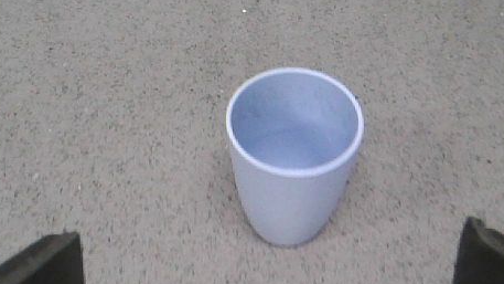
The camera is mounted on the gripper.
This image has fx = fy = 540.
<question>Give me the width of the blue cup, please. Use a full sentence.</question>
<answer>To grasp the blue cup, the gripper must open about 7.2 cm.</answer>
<question>Measure longest side of the blue cup. Use a full sentence.</question>
<answer>The maximum extent of the blue cup is roughly 11.3 cm.</answer>
<question>i need the depth for the blue cup
Use a full sentence.</question>
<answer>The blue cup appears at a camera distance of 37.5 cm.</answer>
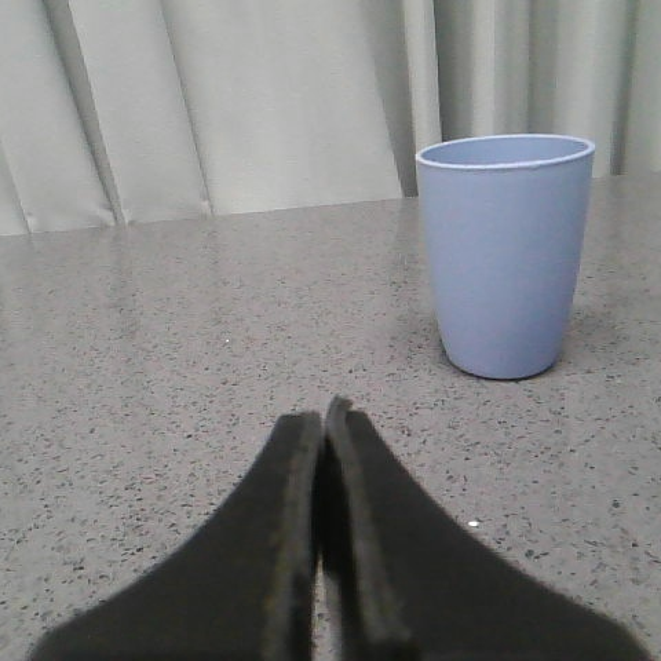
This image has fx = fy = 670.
<question>i need the depth for the blue cup
Use a full sentence.</question>
<answer>The blue cup appears at a camera distance of 28.7 cm.</answer>
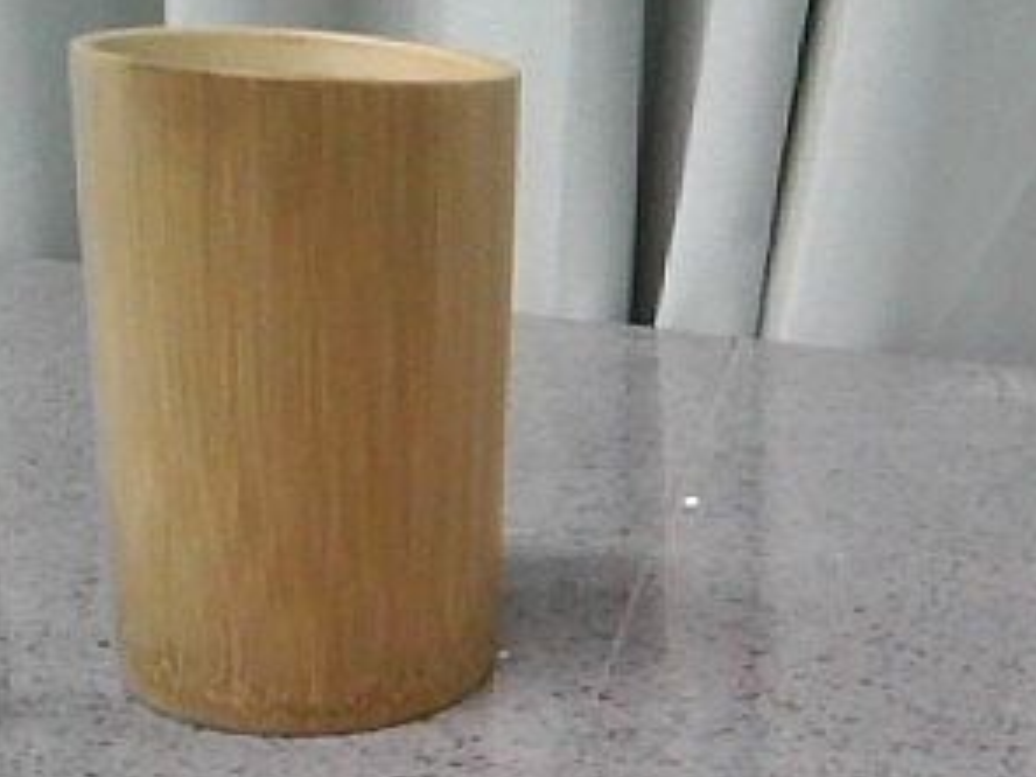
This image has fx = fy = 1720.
<question>i need the depth for the bamboo cup
Use a full sentence.</question>
<answer>The bamboo cup appears at a camera distance of 31.6 cm.</answer>
